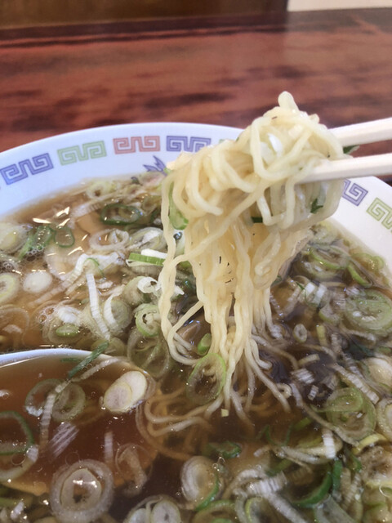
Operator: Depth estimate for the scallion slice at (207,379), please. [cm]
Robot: Roughly 19.4 cm
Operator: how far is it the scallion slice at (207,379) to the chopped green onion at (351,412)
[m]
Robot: Roughly 0.052 m
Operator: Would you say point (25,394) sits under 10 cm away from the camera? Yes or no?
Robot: No
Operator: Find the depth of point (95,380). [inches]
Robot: Roughly 7.6 in
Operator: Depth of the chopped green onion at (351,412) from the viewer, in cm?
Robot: Roughly 18.6 cm
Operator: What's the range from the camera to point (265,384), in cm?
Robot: Roughly 19.5 cm
